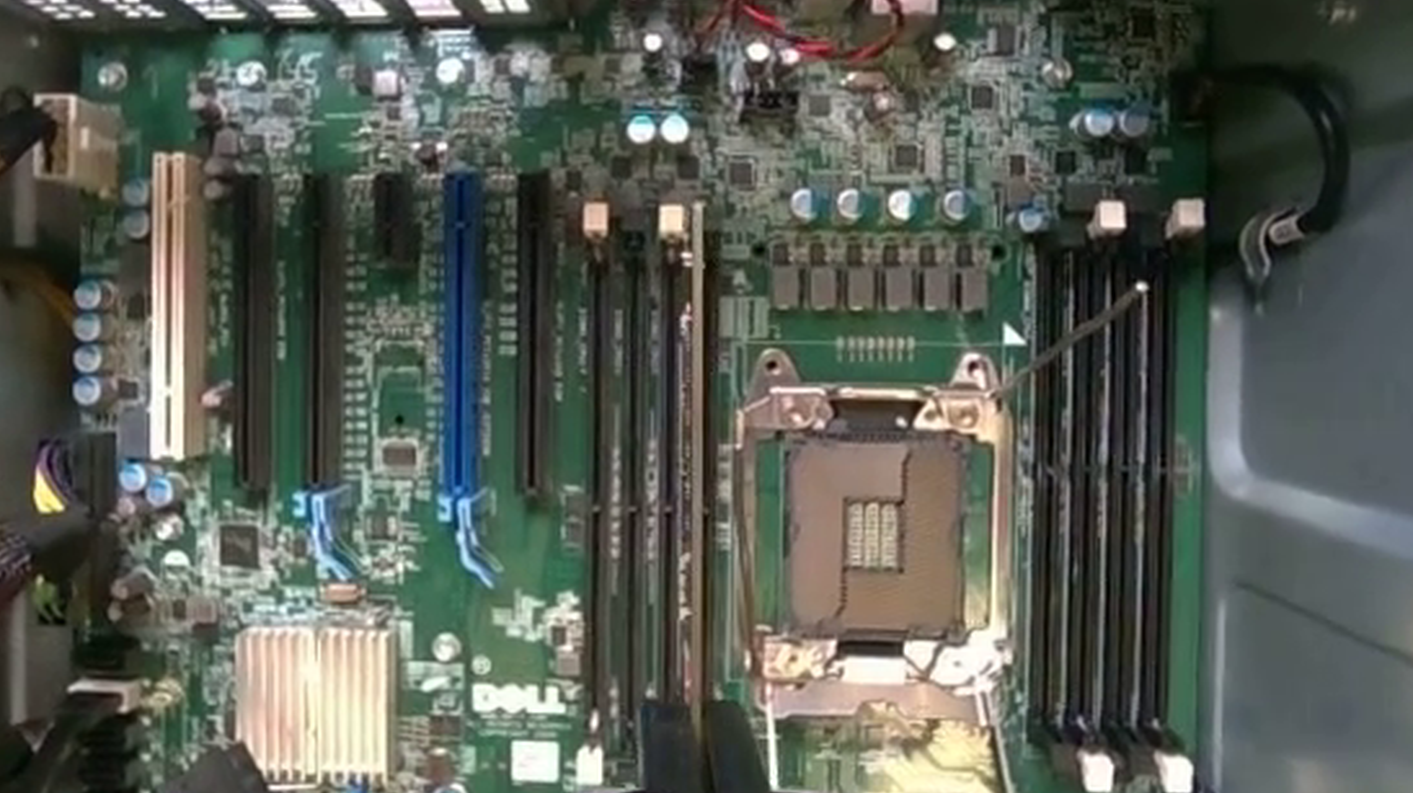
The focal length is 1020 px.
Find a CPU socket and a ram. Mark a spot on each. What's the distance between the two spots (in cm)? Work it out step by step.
CPU socket: at (874, 528), depth ≈ 28.8 cm
Ram: at (691, 463), depth ≈ 28.3 cm
Difference across the image ≈ 5.6 cm
Depth difference = 28.8 − 28.3 = 0.5 cm
Straight-line distance = √(difference across the image² + depth difference²) = √(5.6² + 0.5²) = 5.6 cm
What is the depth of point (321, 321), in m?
0.291
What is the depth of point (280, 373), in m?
0.298
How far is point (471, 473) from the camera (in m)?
0.288
